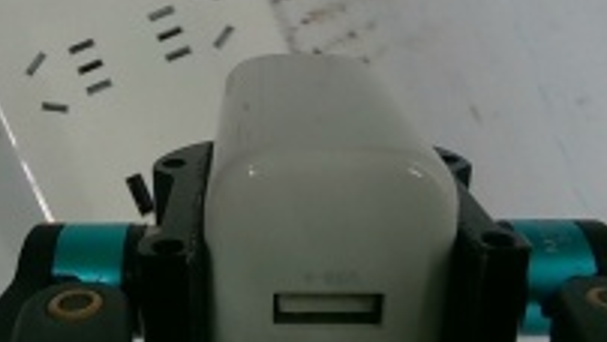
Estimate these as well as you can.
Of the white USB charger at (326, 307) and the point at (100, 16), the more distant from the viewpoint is the point at (100, 16).
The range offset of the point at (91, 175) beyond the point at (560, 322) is 11.5cm.
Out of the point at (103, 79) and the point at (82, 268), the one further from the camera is the point at (103, 79).
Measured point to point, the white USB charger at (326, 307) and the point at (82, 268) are 3.1cm apart.
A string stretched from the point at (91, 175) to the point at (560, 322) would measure 14.7cm.
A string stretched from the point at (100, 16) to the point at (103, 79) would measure 1.8cm.
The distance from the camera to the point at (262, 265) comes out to 8.0cm.
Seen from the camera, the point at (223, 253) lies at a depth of 8.0cm.
